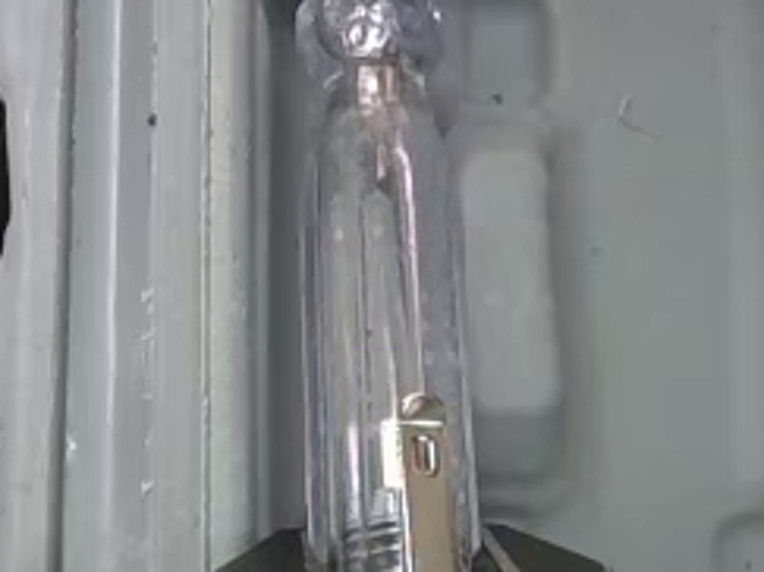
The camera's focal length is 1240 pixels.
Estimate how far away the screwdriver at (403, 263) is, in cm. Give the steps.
True span ≈ 1.3 cm
Edge pixels: (307, 265), (461, 262)
Span in pixels = √((461 − 307)² + (265 − 262)²) = 154 px
Depth = focal length × true span ÷ span in pixels = 1240 × 1.3 ÷ 154 = 10.5 cm
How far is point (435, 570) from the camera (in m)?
0.096
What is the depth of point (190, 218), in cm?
10.5
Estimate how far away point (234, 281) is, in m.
0.104
